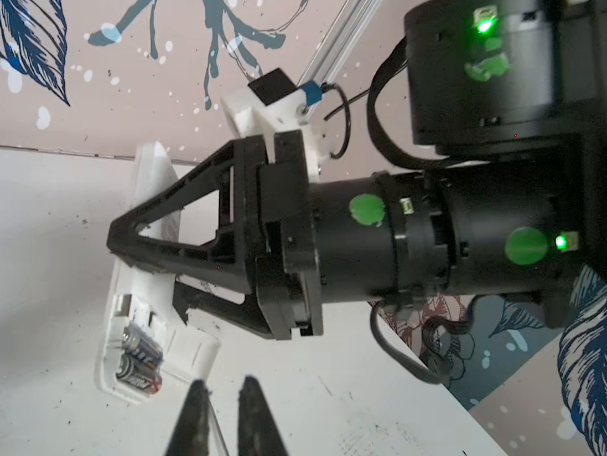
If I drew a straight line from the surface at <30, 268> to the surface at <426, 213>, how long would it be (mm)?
305 mm.
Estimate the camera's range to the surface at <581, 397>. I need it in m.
0.587 m.
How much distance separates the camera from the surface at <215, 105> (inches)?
24.0 in.
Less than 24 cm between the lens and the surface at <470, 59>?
Yes.
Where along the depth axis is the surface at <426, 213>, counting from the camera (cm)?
17.7 cm.
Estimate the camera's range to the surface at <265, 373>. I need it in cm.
38.5 cm.
